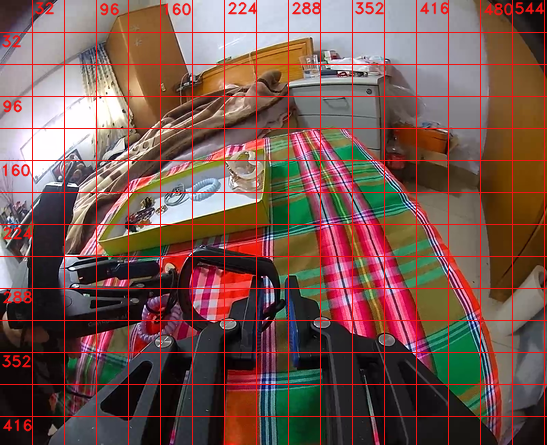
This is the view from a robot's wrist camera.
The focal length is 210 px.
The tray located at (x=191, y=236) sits nine inches from the camera.
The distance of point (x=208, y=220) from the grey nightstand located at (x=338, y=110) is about thirty-one inches.
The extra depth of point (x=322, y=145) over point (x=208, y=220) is five inches.
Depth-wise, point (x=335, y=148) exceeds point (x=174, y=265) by four inches.
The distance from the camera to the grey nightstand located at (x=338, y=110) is twenty-nine inches.
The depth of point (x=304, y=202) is ten inches.
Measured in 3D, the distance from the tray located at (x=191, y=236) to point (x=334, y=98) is thirty-two inches.
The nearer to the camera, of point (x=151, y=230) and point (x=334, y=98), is point (x=151, y=230).
